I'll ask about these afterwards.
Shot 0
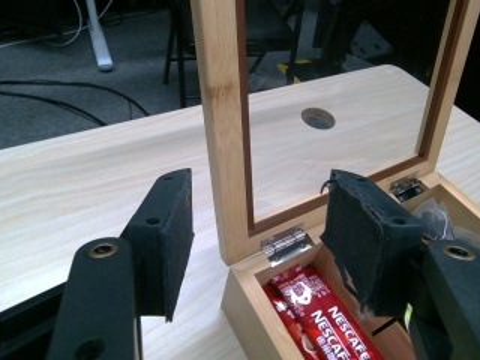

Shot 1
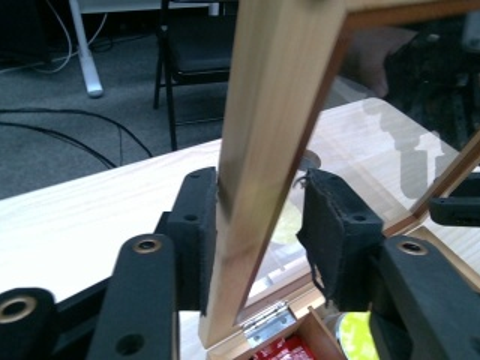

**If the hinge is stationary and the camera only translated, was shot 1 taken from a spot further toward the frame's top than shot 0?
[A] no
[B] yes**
[B] yes

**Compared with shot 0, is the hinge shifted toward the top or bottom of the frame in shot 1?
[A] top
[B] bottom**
[B] bottom

